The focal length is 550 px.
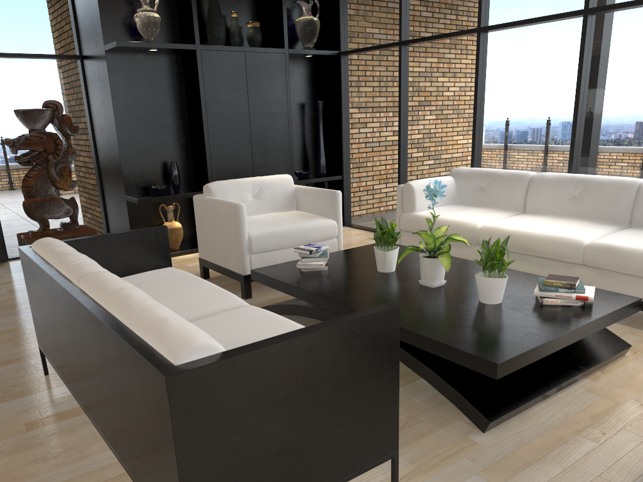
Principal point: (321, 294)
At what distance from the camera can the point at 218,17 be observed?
559 centimetres

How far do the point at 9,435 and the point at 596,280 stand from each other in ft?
11.4

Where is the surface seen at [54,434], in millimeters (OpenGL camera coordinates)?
(-1223, -645, -2543)

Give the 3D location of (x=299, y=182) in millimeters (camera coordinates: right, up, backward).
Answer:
(-262, 1312, -6505)

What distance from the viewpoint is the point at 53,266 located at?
8.19 feet

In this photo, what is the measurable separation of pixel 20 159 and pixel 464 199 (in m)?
4.21

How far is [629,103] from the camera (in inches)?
162

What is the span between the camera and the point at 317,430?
1.73 m

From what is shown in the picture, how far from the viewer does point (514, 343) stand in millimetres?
2476

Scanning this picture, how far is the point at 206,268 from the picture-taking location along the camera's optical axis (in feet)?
16.1

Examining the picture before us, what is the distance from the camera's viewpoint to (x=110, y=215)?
6.26m

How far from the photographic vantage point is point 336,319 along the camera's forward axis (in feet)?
5.65

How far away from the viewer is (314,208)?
492 centimetres

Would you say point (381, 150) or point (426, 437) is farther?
point (381, 150)

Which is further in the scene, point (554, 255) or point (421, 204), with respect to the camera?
point (421, 204)

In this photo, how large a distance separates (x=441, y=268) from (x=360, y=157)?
3666 mm

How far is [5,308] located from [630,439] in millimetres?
4298

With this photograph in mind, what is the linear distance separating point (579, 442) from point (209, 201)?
323 centimetres

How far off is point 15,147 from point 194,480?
490cm

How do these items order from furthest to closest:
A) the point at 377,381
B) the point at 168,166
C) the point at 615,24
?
the point at 168,166 > the point at 615,24 > the point at 377,381

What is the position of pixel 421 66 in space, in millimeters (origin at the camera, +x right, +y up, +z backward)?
(1006, 2297, -5601)

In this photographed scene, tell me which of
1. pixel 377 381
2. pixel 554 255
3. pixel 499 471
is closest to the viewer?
pixel 377 381

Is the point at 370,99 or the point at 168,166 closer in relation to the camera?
the point at 168,166
